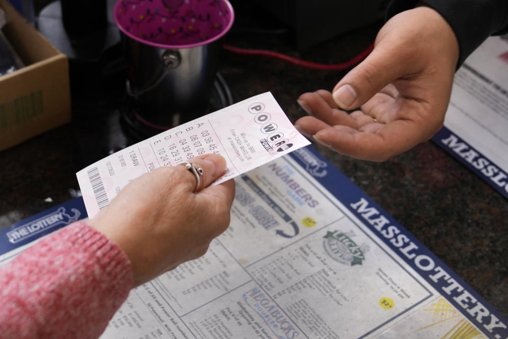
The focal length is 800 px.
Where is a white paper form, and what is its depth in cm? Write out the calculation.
Location: (195, 138)
Edge pixels: (79, 183), (289, 121)
Size in pixels = sqrt((289 - 79)^2 + (183 - 121)^2) = 219 px
True size ≈ 14.5 cm
Distance = focal length * true size / size in pixels = 800 * 14.5 / 219 = 53.0 cm
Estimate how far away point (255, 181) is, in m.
0.652
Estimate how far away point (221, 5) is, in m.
0.655
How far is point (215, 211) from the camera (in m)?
0.499
